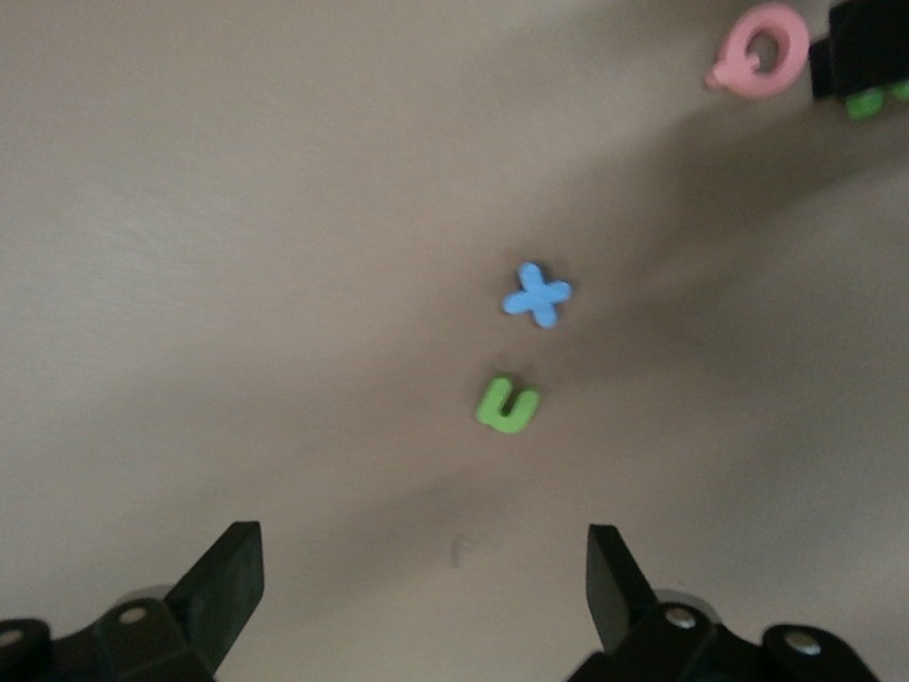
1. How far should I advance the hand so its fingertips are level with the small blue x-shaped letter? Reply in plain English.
The axial distance from the jaws to the small blue x-shaped letter is 9.1 cm.
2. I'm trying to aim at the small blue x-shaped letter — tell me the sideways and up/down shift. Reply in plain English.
The end effector points straight at the small blue x-shaped letter after shifting 4.5 cm to the right and 7.6 cm up.
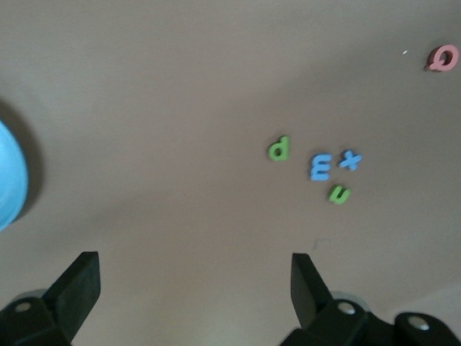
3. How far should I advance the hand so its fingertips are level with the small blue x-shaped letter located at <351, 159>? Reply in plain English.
The axial distance from the jaws to the small blue x-shaped letter located at <351, 159> is 28.2 cm.
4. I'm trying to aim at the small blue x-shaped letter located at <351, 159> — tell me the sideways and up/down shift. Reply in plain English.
The end effector points straight at the small blue x-shaped letter located at <351, 159> after shifting 19.6 cm to the right and 2.2 cm up.
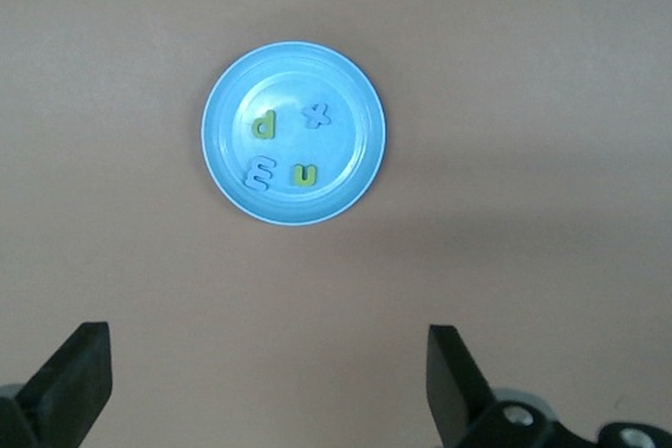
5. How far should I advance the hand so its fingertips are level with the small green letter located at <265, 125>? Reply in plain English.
The axial distance from the jaws to the small green letter located at <265, 125> is 44.4 cm.
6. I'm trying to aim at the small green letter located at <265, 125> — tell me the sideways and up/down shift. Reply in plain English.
The end effector points straight at the small green letter located at <265, 125> after shifting 3.2 cm to the left and 5.3 cm up.
